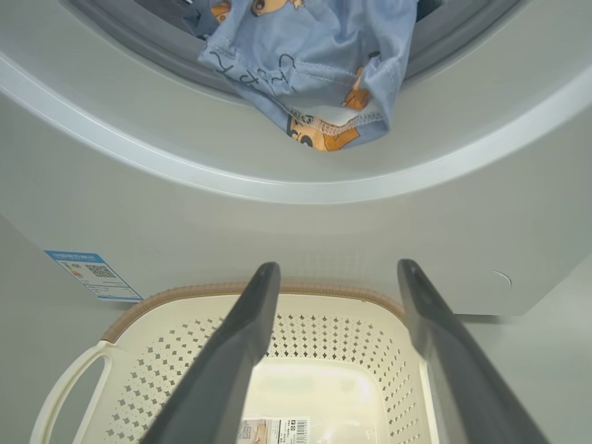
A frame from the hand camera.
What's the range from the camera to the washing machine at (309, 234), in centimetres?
27.6 centimetres.
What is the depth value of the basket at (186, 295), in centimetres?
29.4 centimetres.
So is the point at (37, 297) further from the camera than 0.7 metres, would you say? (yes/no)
No.
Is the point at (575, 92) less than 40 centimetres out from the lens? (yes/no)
Yes.
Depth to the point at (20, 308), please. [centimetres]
46.2 centimetres.
